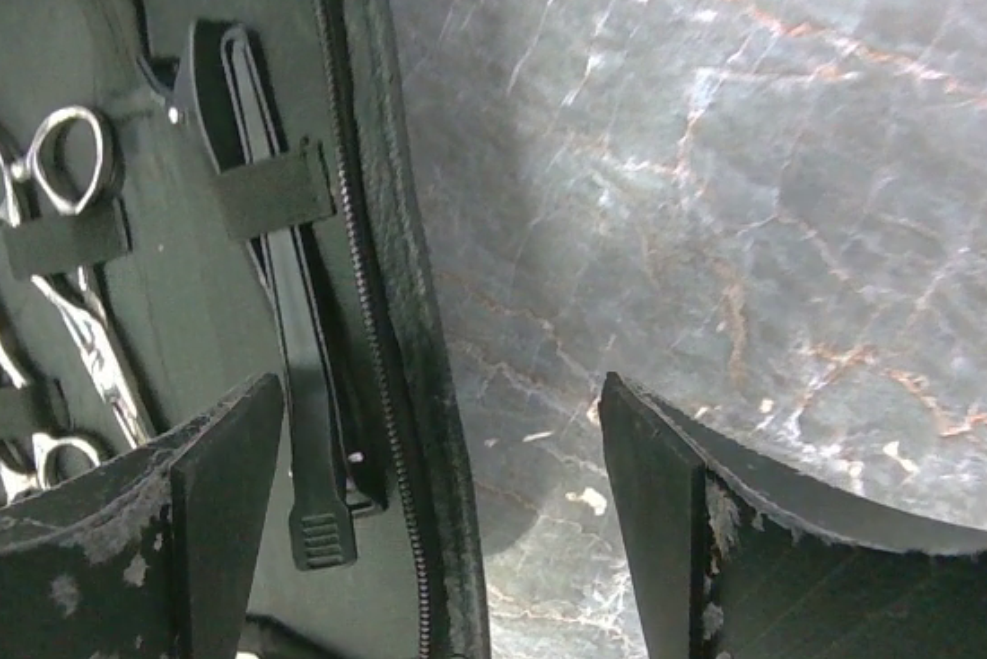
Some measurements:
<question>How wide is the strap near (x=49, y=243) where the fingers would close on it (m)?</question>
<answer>Approximately 0.015 m.</answer>
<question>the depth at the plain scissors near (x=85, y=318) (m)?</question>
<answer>Approximately 0.208 m.</answer>
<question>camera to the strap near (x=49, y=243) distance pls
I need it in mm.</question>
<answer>Approximately 200 mm.</answer>
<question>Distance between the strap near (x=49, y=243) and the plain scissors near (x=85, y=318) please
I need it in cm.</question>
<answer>Approximately 2.4 cm.</answer>
